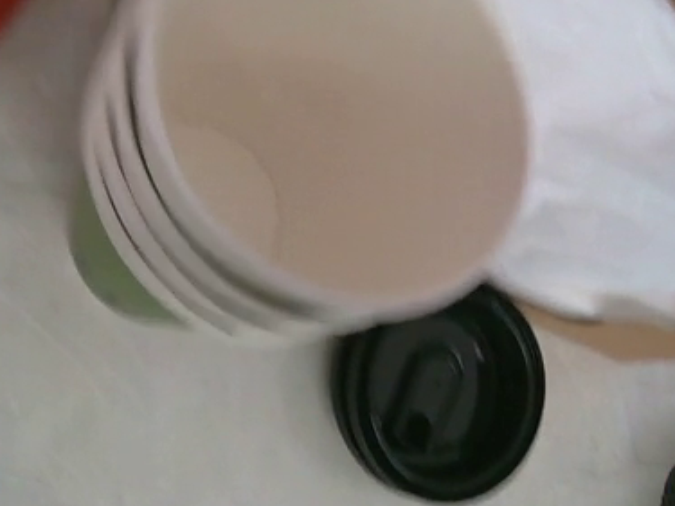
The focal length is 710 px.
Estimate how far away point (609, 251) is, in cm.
29.1
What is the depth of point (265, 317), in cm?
14.4
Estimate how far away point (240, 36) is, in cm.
18.2
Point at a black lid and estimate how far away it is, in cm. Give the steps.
Position in the image: (436, 395)
Endpoints: (415, 321), (479, 495)
Apparent size = √((479 - 415)² + (495 - 321)²) = 185 px
Physical size ≈ 7.3 cm
Depth = focal length × physical size / apparent size = 710 × 7.3 / 185 = 28.0 cm
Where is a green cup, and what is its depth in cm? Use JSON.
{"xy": [96, 256], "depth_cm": 22.3}
